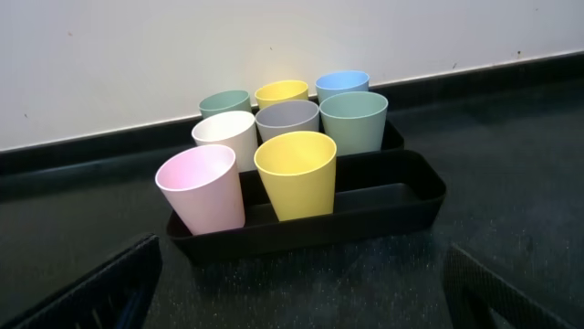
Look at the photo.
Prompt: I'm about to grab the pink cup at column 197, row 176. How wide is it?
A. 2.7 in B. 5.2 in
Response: A. 2.7 in

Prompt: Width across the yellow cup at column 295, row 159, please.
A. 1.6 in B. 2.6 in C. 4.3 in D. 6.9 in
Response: B. 2.6 in

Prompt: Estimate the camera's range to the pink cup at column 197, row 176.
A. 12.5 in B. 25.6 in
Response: A. 12.5 in

